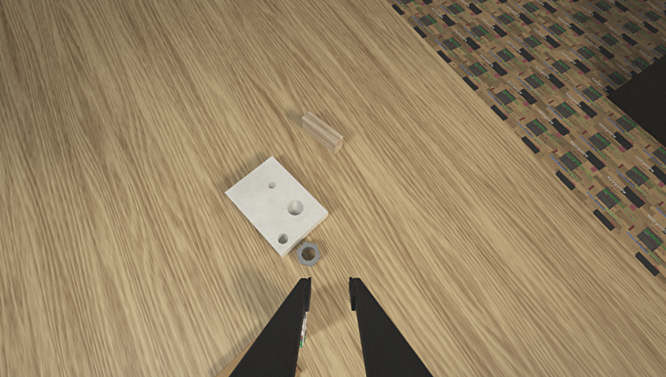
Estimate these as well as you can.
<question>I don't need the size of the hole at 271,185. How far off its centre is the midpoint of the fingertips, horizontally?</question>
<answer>Approx. 183 millimeters</answer>
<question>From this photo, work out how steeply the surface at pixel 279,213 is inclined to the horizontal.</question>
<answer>Approx. 0 deg</answer>
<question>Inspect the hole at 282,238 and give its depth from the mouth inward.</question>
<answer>Approx. 13 millimeters</answer>
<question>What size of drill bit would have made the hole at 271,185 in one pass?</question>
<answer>Approx. 12 millimeters</answer>
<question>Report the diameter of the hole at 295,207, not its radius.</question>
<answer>Approx. 26 millimeters</answer>
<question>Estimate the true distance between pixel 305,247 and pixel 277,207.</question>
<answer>Approx. 74 millimeters</answer>
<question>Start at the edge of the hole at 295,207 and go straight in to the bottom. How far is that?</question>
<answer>Approx. 11 millimeters</answer>
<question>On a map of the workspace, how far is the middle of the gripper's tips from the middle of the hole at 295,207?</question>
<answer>Approx. 133 millimeters</answer>
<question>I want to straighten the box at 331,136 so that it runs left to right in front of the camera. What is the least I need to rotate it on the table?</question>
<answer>Approx. 41 deg</answer>
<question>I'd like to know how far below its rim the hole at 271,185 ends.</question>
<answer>Approx. 6 millimeters</answer>
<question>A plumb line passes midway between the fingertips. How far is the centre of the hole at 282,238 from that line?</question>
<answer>Approx. 98 millimeters</answer>
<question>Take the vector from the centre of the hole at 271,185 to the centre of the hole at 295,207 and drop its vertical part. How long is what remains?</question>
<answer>Approx. 54 millimeters</answer>
